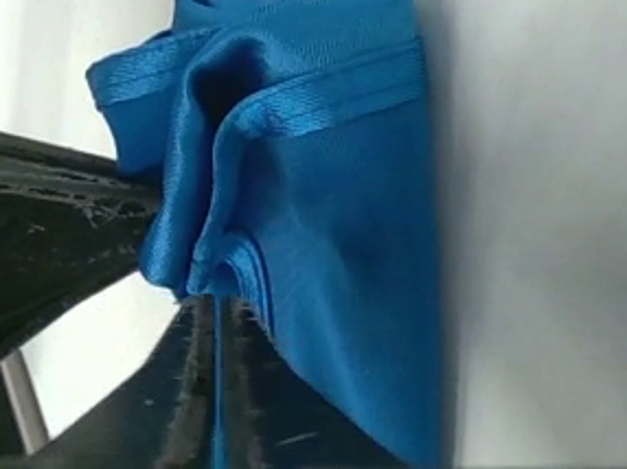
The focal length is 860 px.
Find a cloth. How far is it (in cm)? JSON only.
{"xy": [275, 112], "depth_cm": 14.7}
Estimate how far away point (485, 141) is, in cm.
14.5
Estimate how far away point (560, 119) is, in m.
0.130
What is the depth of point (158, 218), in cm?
17.3
